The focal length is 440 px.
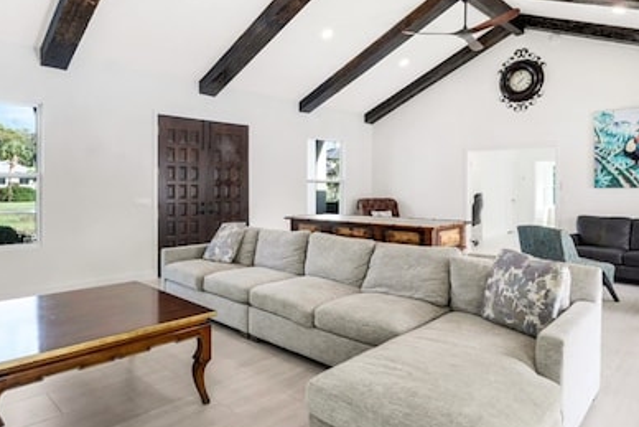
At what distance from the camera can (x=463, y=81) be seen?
7.97 metres

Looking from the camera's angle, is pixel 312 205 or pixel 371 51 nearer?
pixel 371 51

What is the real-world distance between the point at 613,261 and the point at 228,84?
19.0 ft

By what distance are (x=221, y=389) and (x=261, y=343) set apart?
32.3 inches

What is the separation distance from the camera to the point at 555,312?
2.45 meters

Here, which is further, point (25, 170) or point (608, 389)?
point (25, 170)

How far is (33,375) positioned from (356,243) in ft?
8.08

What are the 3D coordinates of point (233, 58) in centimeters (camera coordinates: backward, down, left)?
(-583, -208, 116)

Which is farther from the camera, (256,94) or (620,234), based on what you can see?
(256,94)

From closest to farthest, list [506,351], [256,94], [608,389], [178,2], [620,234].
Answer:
1. [506,351]
2. [608,389]
3. [178,2]
4. [620,234]
5. [256,94]

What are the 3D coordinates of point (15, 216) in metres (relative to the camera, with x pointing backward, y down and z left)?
(-4.95, 0.03, 3.45)

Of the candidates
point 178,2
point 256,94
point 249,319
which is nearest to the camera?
point 249,319

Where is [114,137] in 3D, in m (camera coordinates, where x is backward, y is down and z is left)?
(-5.56, -0.97, 2.62)

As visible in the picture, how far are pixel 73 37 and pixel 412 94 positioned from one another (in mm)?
5956

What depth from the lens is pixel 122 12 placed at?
15.3 feet

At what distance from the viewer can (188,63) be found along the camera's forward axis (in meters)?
5.90

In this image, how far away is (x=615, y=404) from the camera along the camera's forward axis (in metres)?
2.73

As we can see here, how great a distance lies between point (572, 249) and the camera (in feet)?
15.9

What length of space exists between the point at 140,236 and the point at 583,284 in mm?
5108

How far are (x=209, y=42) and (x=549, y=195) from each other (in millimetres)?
9477

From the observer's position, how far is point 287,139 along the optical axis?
7713mm

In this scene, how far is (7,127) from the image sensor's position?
15.9ft

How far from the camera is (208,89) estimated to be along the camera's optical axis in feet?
20.8
